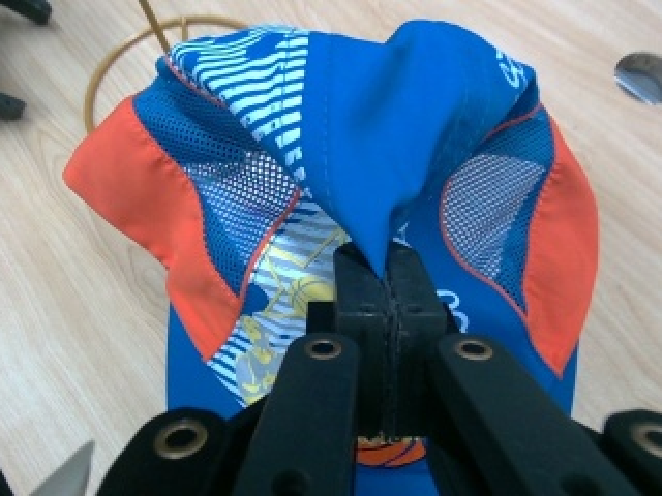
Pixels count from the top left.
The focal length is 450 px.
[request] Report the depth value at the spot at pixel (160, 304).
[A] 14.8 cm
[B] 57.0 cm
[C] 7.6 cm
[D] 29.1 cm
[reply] [D] 29.1 cm
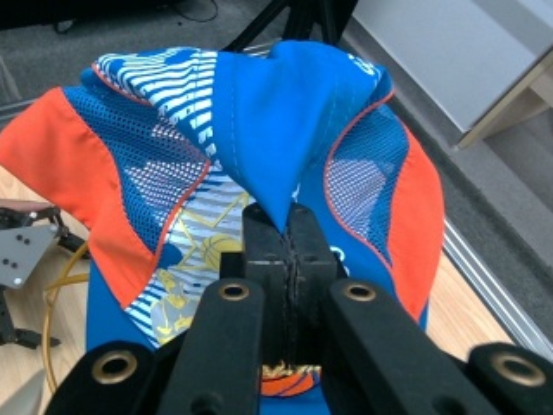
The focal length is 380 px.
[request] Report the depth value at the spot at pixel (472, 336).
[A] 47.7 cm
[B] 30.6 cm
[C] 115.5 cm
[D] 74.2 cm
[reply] [A] 47.7 cm
